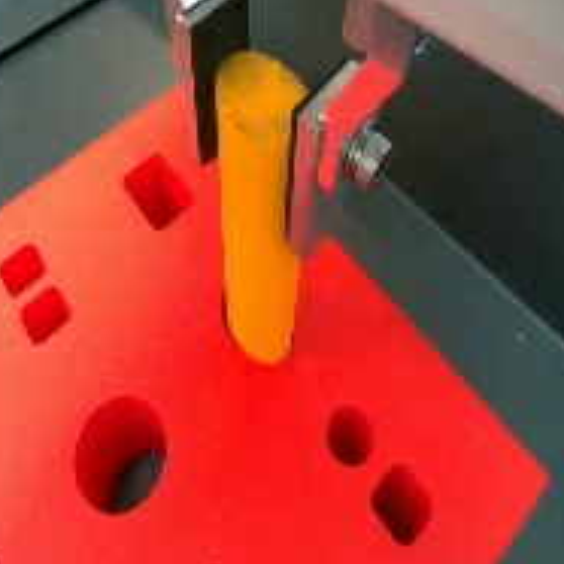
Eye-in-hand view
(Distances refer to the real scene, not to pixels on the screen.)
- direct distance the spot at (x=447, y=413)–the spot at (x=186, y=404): 10 cm.
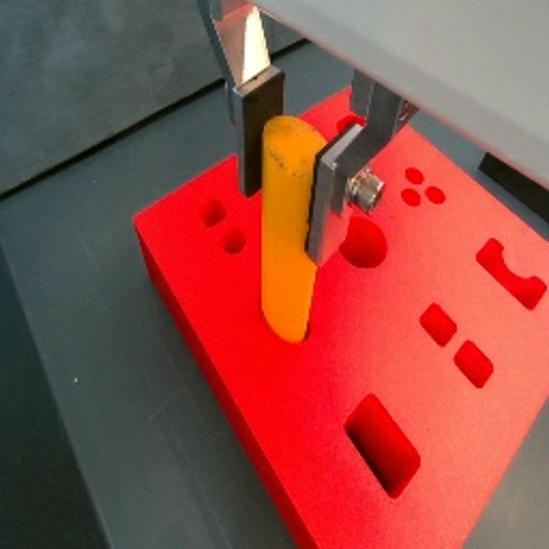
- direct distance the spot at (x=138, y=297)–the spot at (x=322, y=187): 19 cm.
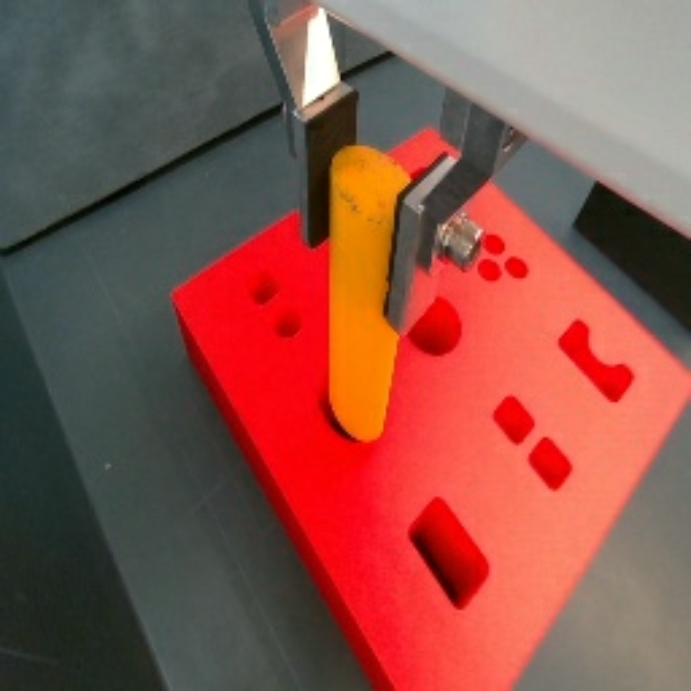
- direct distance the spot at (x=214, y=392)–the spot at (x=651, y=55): 24 cm.
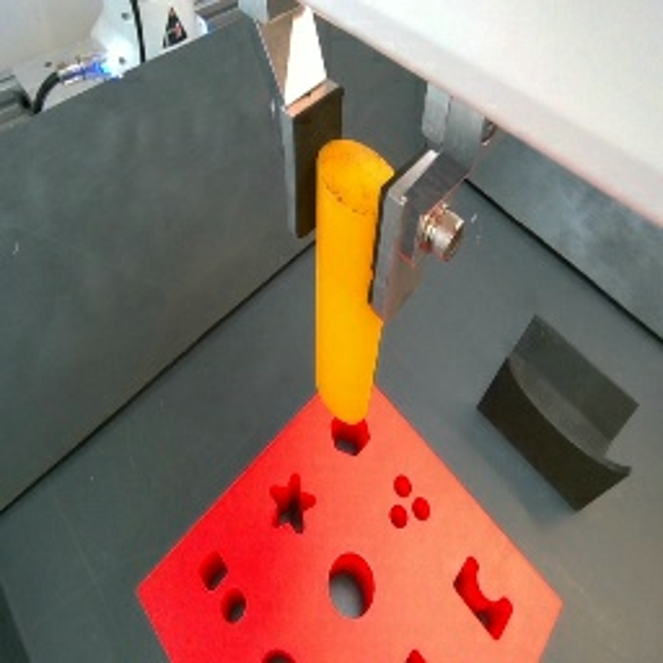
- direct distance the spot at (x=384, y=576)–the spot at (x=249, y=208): 32 cm.
